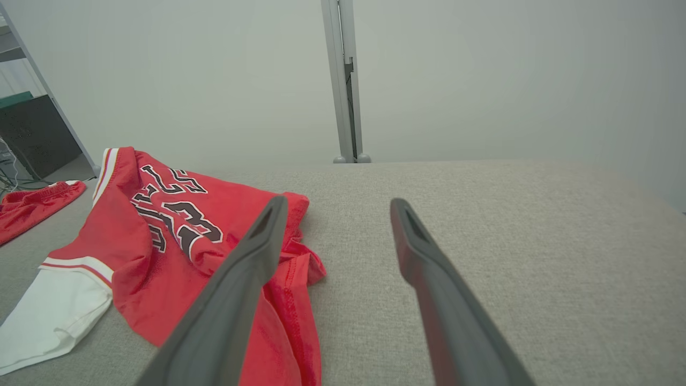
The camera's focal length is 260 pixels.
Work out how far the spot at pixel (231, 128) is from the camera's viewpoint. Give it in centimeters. The spot at pixel (231, 128) sits about 78.1 cm away.
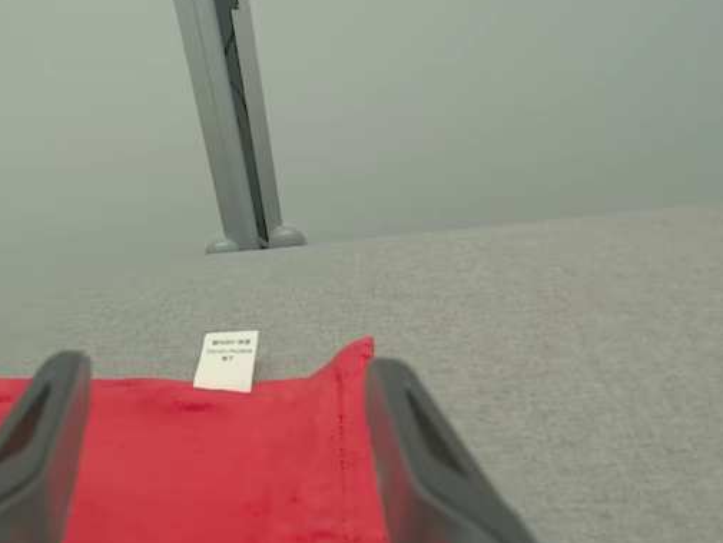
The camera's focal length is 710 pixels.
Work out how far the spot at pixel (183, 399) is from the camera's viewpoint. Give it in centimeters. The spot at pixel (183, 399) sits about 28.5 cm away.
